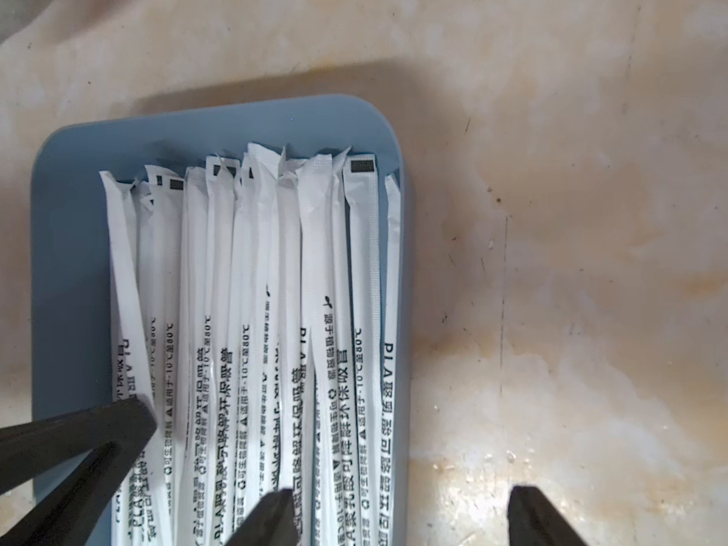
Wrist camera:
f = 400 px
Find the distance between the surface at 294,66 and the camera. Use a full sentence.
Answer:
From where the picture was taken, the surface at 294,66 is about 20.7 cm away.
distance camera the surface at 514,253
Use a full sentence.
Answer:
The distance between the camera and the surface at 514,253 comes out to 16.3 cm.
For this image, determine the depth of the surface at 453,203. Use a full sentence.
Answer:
Judging by eye, the surface at 453,203 is 17.4 cm from the camera.
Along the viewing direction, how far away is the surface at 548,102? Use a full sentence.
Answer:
The surface at 548,102 appears at a camera distance of 16.1 cm.
